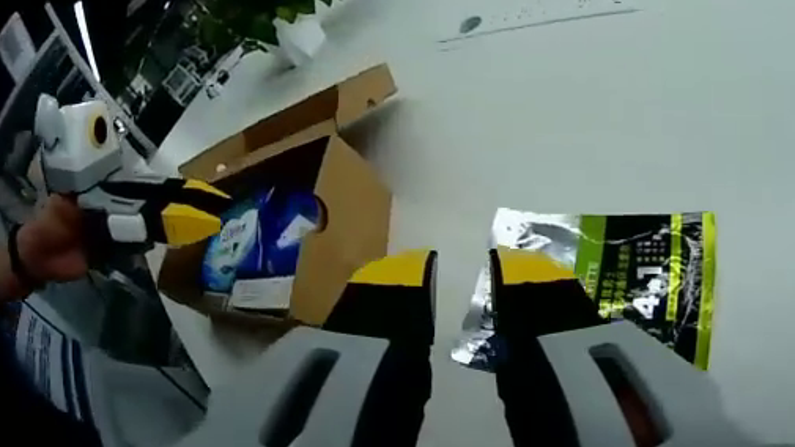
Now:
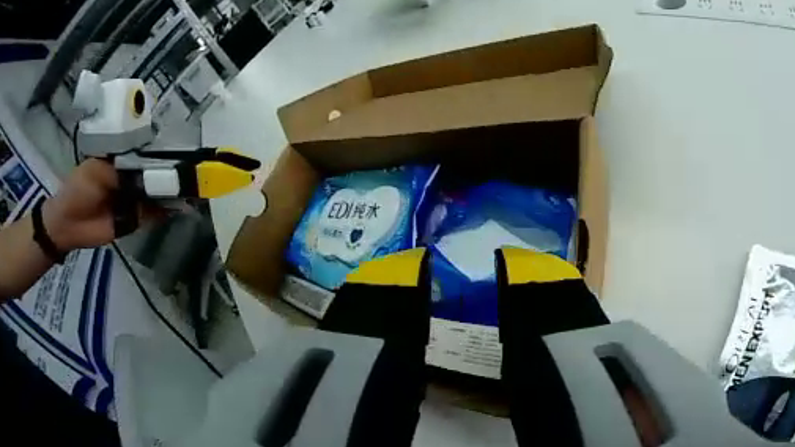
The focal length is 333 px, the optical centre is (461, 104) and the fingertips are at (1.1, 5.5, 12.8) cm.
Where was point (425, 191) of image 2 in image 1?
[265, 207]
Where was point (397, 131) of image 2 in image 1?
[240, 168]
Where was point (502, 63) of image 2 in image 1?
[318, 112]
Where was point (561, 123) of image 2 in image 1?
[318, 143]
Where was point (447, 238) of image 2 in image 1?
[283, 235]
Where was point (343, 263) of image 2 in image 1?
[231, 270]
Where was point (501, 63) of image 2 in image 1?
[317, 112]
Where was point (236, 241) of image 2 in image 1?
[163, 268]
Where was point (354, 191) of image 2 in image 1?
[235, 218]
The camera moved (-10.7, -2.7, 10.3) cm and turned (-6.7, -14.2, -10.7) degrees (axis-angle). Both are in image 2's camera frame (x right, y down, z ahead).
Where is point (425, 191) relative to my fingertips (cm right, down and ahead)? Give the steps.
Match in image 1: (265, 207)
Lens distortion: too large to triangulate
Estimated depth ~ 22.8 cm
Right of the camera = (x - centre x) * depth / focal length = (425 - 461) * 22.8 / 333 = -2.5 cm
Down from the camera = (y - centre y) * depth / focal length = (191 - 104) * 22.8 / 333 = 6.0 cm
Offset = (right, down, depth) - fingertips = (-2.5, 6.0, 22.8) - (1.1, 5.5, 12.8) = (-3.6, 0.5, 10.0) cm
Between the fingers? no
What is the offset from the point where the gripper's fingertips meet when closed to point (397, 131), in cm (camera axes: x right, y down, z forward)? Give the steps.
Match in image 1: (240, 168)
Lens distortion: too large to triangulate
Estimated depth ~ 24.5 cm
Right of the camera = (x - centre x) * depth / focal length = (397 - 461) * 24.5 / 333 = -4.7 cm
Down from the camera = (y - centre y) * depth / focal length = (131 - 104) * 24.5 / 333 = 2.0 cm
Offset = (right, down, depth) - fingertips = (-4.7, 2.0, 24.5) - (1.1, 5.5, 12.8) = (-5.8, -3.5, 11.7) cm
Between the fingers? no
